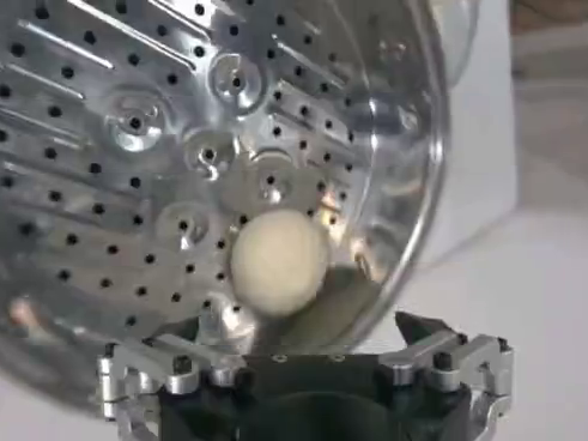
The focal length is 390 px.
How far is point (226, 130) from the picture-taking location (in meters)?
0.269

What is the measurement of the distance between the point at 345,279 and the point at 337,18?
0.196 m

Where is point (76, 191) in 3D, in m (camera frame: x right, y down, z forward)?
(-0.131, -0.018, 0.230)

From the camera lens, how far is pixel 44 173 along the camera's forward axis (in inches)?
8.62

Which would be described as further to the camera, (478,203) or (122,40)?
(478,203)

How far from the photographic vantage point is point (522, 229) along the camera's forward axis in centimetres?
66.0

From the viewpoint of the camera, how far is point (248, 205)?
289 millimetres

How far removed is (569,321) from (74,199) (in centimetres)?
53.1

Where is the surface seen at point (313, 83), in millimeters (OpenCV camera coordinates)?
(14, -103, 295)

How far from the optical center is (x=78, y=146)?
0.737 ft

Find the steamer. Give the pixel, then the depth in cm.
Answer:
(74,156), 22.5 cm

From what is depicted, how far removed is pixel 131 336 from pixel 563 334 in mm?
464

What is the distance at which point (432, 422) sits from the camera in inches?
4.43

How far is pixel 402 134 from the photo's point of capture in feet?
0.974

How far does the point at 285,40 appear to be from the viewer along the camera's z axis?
276mm

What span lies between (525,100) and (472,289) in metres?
0.868

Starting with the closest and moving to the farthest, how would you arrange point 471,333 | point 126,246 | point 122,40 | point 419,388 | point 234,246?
1. point 419,388
2. point 122,40
3. point 126,246
4. point 234,246
5. point 471,333

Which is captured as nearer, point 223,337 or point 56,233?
point 56,233
